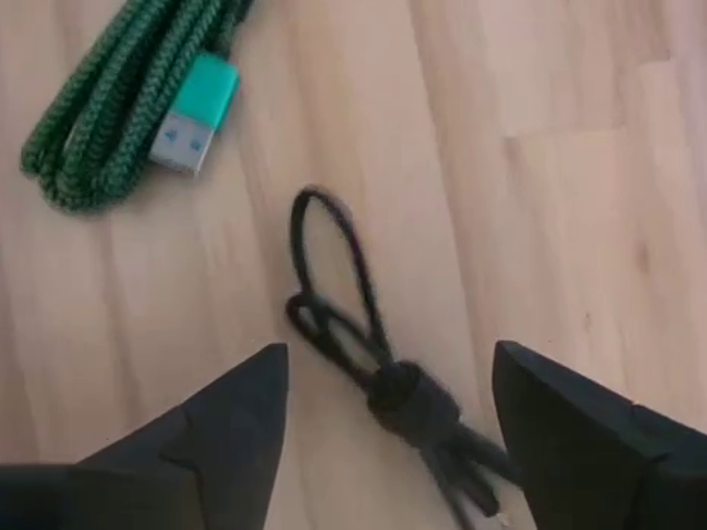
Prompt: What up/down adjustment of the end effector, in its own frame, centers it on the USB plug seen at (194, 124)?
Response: up 0.048 m

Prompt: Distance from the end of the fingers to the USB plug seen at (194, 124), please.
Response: ~0.074 m

